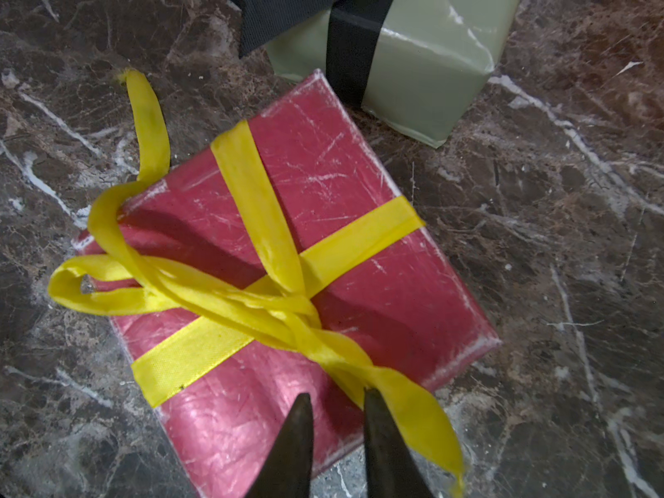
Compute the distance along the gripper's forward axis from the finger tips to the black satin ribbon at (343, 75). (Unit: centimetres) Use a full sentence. Depth-wise, along the approach, the black satin ribbon at (343, 75) lies in front of the fingers by 12.1 cm.
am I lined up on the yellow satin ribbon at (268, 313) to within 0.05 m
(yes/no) yes
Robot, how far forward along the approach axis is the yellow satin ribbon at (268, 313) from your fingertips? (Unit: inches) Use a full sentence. The forward distance from the fingertips along the gripper's pointing direction to the yellow satin ribbon at (268, 313) is 0.7 in.
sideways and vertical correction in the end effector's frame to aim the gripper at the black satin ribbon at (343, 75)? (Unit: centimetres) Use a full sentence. The sideways and vertical offset from the gripper's axis to the black satin ribbon at (343, 75) is 0.2 cm to the right and 9.8 cm up.
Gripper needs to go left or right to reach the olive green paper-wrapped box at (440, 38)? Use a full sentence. In the photo, the olive green paper-wrapped box at (440, 38) is found to the right of the gripper.
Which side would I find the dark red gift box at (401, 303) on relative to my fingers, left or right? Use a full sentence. Horizontally, the dark red gift box at (401, 303) is offset from the gripper to the right.
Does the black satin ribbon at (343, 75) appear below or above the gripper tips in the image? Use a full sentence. The black satin ribbon at (343, 75) appears above the gripper tips in the image.
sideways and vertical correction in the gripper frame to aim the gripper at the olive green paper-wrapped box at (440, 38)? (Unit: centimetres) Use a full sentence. Aligning the claw with the olive green paper-wrapped box at (440, 38) in gripper coordinates takes 4.5 cm to the right and 11.0 cm up.
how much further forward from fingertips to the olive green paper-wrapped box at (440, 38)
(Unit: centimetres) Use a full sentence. The approach depth from the fingertips to the olive green paper-wrapped box at (440, 38) is about 8.8 cm.
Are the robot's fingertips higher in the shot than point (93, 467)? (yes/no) Yes.
